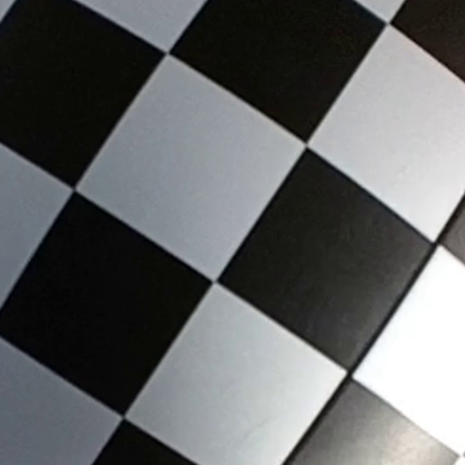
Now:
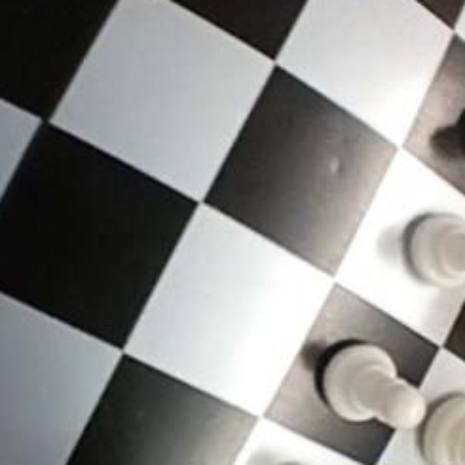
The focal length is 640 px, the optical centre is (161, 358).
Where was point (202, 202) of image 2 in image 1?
[463, 454]
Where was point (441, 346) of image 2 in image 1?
out of view
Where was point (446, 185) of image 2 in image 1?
out of view
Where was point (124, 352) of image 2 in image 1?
out of view
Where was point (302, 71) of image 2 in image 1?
out of view
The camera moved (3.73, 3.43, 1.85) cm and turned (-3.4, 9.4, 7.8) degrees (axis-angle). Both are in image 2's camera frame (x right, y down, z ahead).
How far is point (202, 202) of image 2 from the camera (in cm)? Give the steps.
In image 1: (463, 454)
Lens distortion: too large to triangulate
Depth by eye ≈ 11.7 cm
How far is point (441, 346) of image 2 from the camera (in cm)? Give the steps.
In image 1: out of view, so can't triangulate
Depth by eye ≈ 13.3 cm
